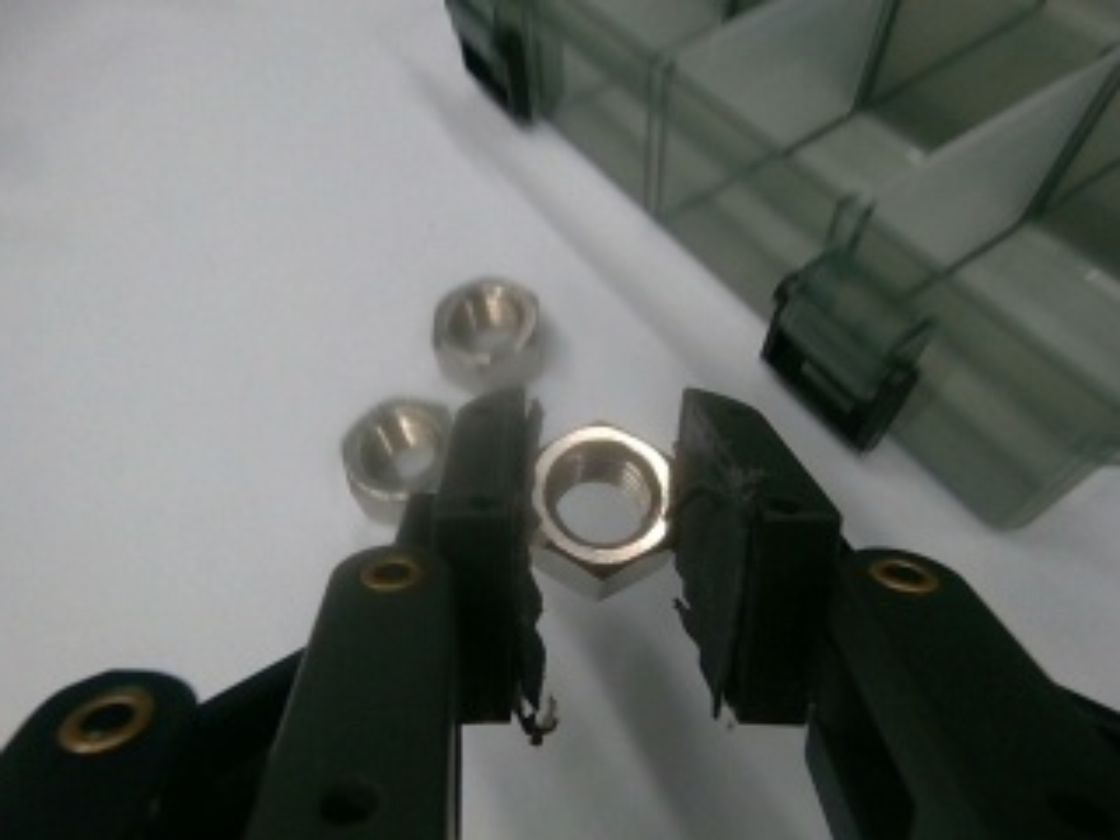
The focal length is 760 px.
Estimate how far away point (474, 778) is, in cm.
11.8
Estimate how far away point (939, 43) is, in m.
0.168
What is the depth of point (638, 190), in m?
0.175
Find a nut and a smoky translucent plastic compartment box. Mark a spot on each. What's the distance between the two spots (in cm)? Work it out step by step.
Nut: at (484, 337), depth ≈ 15.9 cm
Smoky translucent plastic compartment box: at (957, 176), depth ≈ 12.9 cm
Difference in the image plane ≈ 8.6 cm
Depth difference = 15.9 - 12.9 = 3.0 cm
Straight-line distance = sqrt(difference in the image plane^2 + depth difference^2) = sqrt(8.6^2 + 3.0^2) = 9.1 cm
